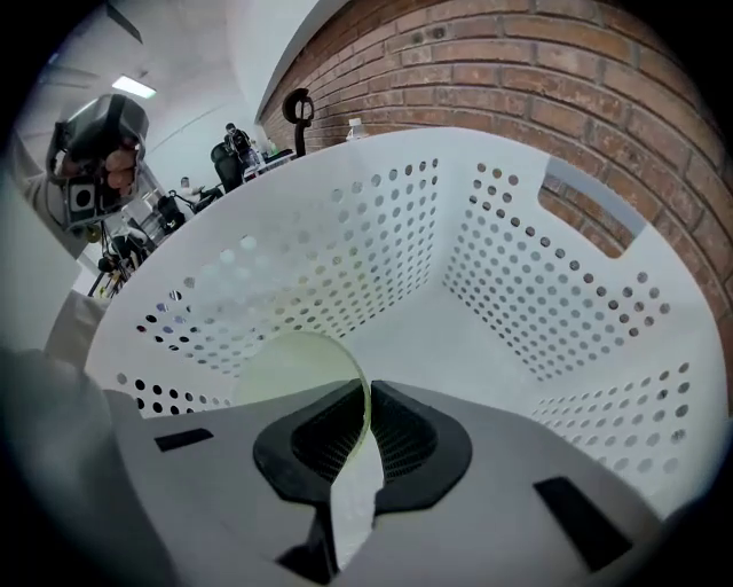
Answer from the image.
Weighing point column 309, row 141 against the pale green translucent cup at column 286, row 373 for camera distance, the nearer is the pale green translucent cup at column 286, row 373.
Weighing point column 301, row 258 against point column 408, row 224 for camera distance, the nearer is point column 301, row 258.
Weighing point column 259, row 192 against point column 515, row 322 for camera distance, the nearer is point column 259, row 192.
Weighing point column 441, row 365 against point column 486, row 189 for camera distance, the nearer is point column 486, row 189.
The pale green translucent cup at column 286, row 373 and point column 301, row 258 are 0.091 m apart.
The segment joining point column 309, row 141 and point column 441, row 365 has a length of 1.676 m.
